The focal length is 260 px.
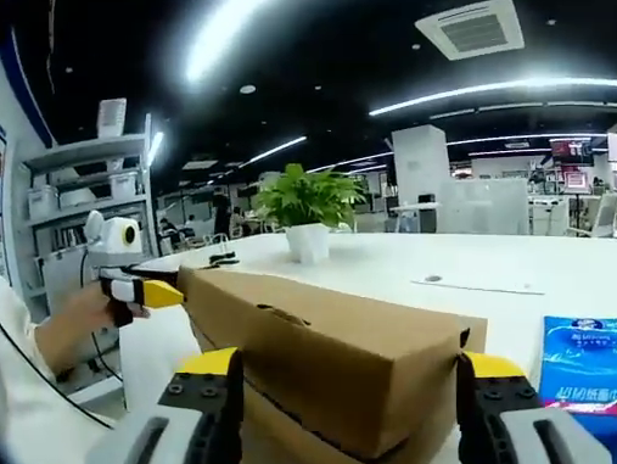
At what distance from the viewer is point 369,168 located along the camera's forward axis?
214.42 inches

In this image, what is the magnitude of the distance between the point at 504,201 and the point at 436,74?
2729mm

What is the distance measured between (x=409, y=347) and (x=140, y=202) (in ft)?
7.765

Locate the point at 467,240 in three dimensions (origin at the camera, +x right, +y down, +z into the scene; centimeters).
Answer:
(59.0, 2.8, 82.3)

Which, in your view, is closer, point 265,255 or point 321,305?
point 321,305

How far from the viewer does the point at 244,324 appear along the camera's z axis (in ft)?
0.440

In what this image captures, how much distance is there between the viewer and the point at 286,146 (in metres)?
5.461

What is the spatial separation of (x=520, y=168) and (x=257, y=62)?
5.544 meters

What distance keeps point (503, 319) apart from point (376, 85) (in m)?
3.633

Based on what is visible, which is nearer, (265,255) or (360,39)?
(265,255)

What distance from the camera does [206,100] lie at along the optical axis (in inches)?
119.62

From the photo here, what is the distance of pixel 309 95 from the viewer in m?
3.367

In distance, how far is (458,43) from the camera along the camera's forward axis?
1708mm

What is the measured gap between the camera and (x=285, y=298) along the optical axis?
0.481 feet

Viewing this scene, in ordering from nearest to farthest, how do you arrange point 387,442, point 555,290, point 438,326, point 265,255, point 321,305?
point 387,442 → point 438,326 → point 321,305 → point 555,290 → point 265,255

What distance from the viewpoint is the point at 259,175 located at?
567.7 centimetres

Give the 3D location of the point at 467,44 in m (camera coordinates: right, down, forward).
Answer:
(1.511, -1.938, 1.681)

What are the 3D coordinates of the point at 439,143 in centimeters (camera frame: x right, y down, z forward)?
(278.5, -196.7, 479.0)

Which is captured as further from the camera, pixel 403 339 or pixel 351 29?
pixel 351 29

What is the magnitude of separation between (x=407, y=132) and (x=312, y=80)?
9.345 ft

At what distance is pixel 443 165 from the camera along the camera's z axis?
480.0cm

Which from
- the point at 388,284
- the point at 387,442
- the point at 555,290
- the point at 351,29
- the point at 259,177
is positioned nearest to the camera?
the point at 387,442

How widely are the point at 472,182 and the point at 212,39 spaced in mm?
2512
